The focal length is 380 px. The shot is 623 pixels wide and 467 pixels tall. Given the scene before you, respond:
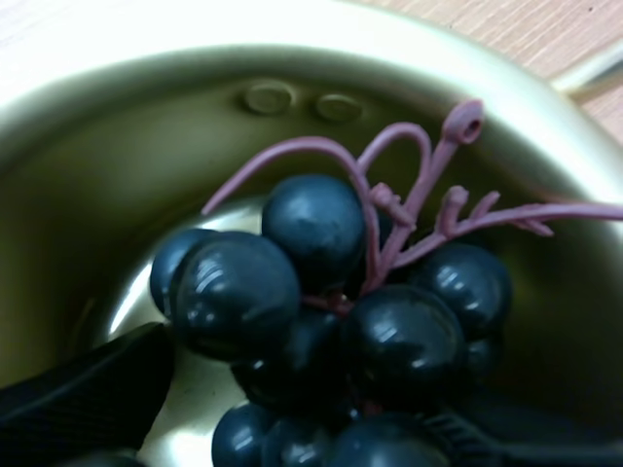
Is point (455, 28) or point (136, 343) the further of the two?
point (455, 28)

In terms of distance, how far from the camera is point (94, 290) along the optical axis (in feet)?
0.392

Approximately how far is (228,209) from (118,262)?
0.039 metres

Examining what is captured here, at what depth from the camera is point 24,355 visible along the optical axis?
10.5 cm

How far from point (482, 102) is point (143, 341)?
0.100 meters

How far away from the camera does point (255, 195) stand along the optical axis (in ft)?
0.413

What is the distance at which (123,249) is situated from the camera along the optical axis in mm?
119

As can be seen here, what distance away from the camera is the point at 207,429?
0.409 ft

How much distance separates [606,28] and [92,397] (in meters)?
0.196

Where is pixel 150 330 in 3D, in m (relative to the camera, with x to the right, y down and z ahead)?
(-0.045, 0.025, 0.102)

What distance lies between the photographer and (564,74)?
0.134m

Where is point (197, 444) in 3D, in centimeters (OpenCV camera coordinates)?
(-3.9, 6.9, 12.4)

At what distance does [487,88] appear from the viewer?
3.20 inches

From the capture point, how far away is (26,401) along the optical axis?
2.56 inches

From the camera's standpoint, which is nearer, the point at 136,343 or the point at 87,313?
the point at 136,343

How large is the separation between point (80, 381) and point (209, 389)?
5.7cm

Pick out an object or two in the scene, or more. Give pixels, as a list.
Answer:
- pot (118, 165)
